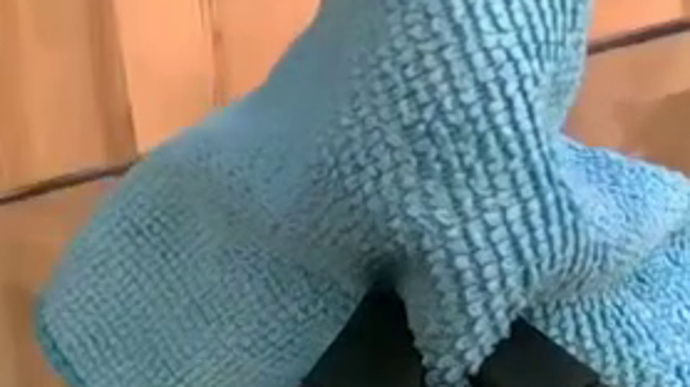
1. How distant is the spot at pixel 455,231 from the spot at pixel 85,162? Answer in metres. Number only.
0.274
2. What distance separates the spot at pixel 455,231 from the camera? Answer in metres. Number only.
0.083
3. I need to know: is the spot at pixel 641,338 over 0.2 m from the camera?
Nope
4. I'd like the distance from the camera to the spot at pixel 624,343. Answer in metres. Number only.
0.094
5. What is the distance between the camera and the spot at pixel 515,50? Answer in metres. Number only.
0.084
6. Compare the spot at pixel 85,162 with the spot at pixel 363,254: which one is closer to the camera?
spot at pixel 363,254
